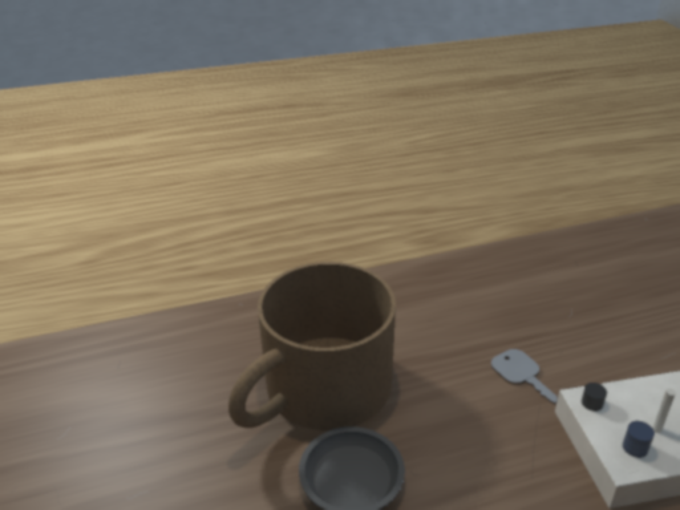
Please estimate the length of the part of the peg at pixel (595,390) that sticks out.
approximately 0.4 in
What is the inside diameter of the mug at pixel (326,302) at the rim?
approximately 3.1 in
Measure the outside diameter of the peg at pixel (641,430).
approximately 0.6 in
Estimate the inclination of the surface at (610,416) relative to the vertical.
approximately 90 deg
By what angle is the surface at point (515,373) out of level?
approximately 1 deg
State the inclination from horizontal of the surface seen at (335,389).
approximately 90 deg
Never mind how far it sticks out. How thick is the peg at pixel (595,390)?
approximately 0.5 in
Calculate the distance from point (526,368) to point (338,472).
approximately 6.0 in
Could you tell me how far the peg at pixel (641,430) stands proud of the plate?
approximately 0.6 in
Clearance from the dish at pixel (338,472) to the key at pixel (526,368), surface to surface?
approximately 3.9 in
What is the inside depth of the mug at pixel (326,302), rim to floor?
approximately 2.6 in
